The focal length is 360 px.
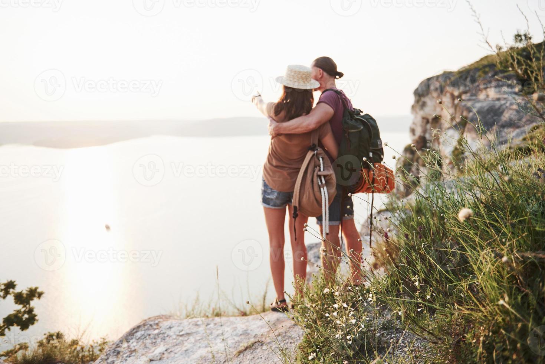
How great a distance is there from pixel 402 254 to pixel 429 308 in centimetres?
48

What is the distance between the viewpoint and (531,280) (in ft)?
5.78

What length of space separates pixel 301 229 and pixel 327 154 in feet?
2.58

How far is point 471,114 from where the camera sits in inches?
273

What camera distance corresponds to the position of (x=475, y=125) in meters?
2.59

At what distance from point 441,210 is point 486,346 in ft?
3.42

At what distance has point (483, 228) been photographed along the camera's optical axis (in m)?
2.17

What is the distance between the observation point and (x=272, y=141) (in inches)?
140

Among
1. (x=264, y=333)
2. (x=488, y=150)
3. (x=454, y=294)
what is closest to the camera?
(x=454, y=294)

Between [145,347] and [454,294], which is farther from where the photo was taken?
[145,347]

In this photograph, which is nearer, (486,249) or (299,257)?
(486,249)

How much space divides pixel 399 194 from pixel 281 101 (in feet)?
4.52

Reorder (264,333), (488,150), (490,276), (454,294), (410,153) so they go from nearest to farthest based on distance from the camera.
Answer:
(490,276), (454,294), (488,150), (264,333), (410,153)

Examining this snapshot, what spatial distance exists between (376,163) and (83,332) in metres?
4.03

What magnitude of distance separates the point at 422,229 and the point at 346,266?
1065 mm

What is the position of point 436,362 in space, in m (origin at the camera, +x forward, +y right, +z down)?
(1.94, 0.88, 0.97)

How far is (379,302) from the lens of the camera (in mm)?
2574

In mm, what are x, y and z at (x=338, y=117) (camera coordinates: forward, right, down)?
(3418, 621, -609)

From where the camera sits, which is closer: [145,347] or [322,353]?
[322,353]

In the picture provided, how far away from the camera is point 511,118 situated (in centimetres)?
639

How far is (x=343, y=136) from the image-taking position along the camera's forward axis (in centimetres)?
342

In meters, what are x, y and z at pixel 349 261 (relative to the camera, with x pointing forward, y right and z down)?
(2.71, 0.58, 0.59)

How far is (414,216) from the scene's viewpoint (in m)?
2.79
